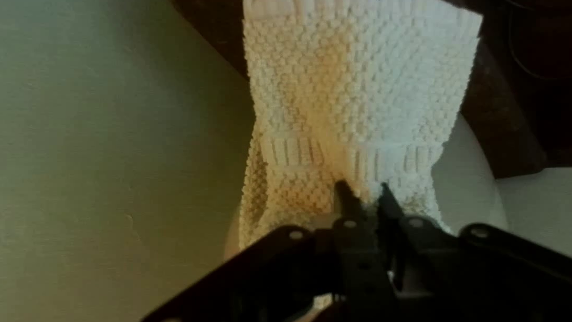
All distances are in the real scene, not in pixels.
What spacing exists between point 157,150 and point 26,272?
0.207m

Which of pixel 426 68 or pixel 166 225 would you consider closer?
pixel 426 68

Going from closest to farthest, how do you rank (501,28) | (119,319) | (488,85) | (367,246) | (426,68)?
(367,246) < (426,68) < (488,85) < (501,28) < (119,319)

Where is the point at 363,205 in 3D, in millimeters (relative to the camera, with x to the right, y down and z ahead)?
(31, 18, 152)

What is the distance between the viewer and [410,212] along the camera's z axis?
158mm

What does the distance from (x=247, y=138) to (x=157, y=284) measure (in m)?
0.271

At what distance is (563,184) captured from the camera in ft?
1.319

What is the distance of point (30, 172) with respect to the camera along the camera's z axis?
44.0 centimetres

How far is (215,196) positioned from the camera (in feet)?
1.964

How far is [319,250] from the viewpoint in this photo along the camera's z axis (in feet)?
0.395

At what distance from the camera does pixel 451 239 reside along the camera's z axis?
0.119m

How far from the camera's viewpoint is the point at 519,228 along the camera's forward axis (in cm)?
40.5

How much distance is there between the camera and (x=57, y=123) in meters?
0.467

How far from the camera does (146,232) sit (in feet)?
1.693

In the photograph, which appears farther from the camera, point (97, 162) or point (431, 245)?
point (97, 162)

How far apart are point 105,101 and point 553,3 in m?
0.525

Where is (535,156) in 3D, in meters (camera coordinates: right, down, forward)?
(0.261, -0.005, 0.397)

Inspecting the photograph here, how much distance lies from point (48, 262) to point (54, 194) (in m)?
0.076

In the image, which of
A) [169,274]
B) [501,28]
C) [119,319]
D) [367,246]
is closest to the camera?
[367,246]

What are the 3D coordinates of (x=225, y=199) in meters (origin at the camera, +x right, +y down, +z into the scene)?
(-0.095, 0.060, 0.610)

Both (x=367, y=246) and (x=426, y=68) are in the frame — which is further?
(x=426, y=68)

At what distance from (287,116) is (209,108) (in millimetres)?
473

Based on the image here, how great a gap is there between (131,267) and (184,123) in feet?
0.703
